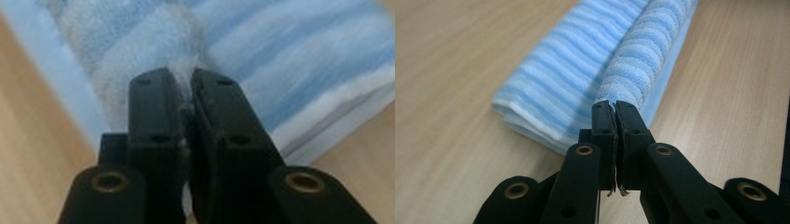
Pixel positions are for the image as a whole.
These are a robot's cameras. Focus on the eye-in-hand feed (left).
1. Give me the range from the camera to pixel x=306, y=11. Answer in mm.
Pixel x=306, y=11 sits about 173 mm away.
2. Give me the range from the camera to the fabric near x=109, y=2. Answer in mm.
The fabric near x=109, y=2 sits about 137 mm away.
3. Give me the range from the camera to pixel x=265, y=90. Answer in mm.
Pixel x=265, y=90 sits about 163 mm away.
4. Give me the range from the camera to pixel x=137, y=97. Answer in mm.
Pixel x=137, y=97 sits about 95 mm away.
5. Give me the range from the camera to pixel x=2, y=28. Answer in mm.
Pixel x=2, y=28 sits about 181 mm away.
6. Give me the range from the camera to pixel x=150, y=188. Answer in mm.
Pixel x=150, y=188 sits about 79 mm away.
